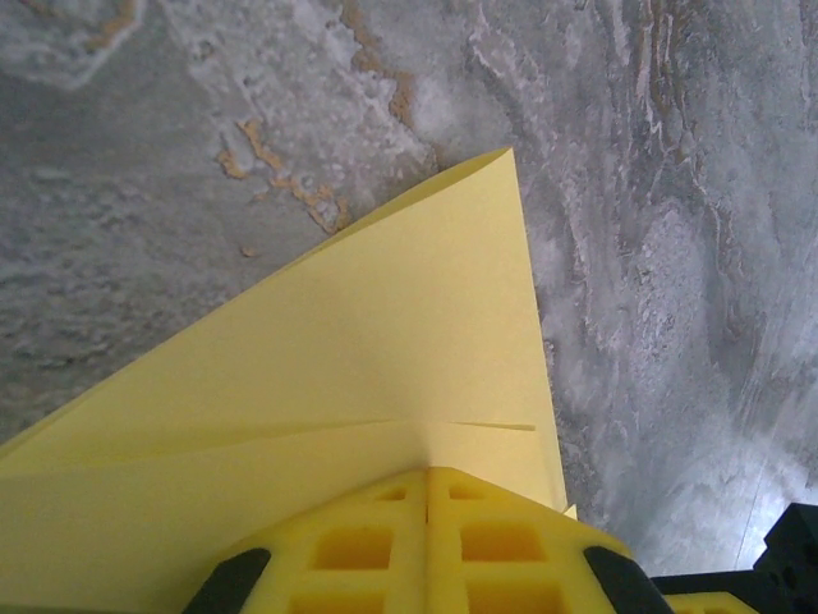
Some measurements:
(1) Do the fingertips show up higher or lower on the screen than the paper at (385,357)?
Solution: Lower.
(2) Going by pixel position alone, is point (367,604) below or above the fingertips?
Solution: Below.
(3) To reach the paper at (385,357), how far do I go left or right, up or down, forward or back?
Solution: Left: 0.6 centimeters, up: 3.2 centimeters and back: 0.3 centimeters.
